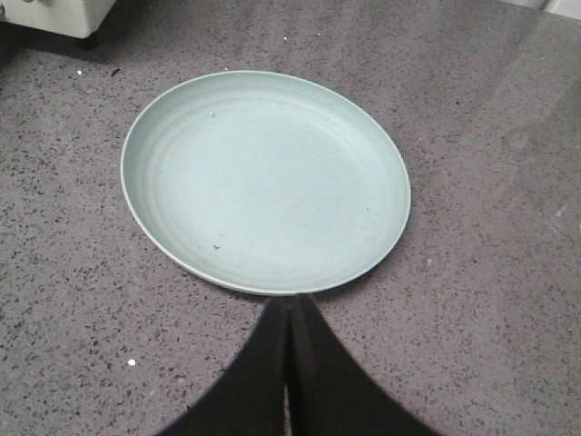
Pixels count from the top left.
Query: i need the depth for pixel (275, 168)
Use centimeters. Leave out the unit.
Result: 34
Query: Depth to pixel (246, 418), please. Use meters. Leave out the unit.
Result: 0.06
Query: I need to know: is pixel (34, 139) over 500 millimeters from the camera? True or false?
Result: False.
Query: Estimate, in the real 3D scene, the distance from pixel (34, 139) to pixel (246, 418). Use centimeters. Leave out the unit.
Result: 32
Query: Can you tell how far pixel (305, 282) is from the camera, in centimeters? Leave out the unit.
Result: 28
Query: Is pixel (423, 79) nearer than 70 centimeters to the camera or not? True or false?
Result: True.
